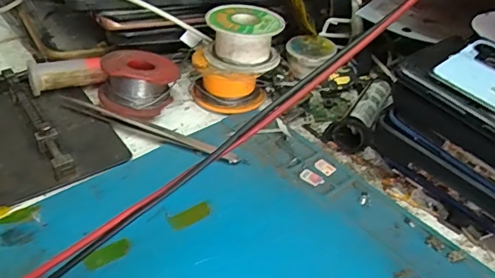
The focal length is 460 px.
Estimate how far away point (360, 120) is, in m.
0.307
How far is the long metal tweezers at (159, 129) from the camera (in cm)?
30.1
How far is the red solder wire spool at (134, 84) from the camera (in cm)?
31.8
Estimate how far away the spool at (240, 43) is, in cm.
32.7
